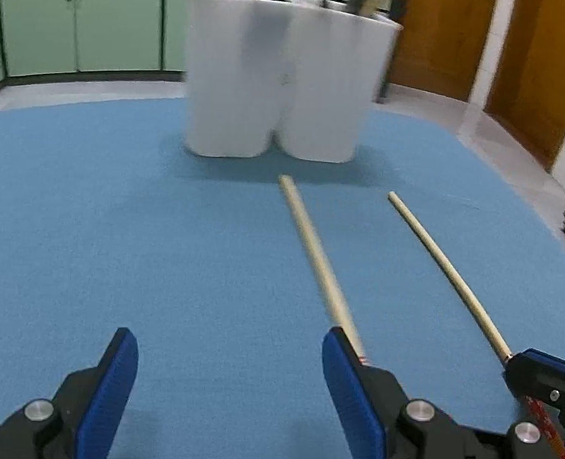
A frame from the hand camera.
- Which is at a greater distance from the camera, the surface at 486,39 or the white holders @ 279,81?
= surface at 486,39
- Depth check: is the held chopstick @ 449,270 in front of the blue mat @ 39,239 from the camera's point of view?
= No
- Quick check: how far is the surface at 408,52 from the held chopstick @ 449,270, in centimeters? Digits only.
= 257.9
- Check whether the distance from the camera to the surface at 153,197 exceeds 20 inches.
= No
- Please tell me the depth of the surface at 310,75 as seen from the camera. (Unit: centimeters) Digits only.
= 25.9
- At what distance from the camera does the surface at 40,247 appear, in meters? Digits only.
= 0.183
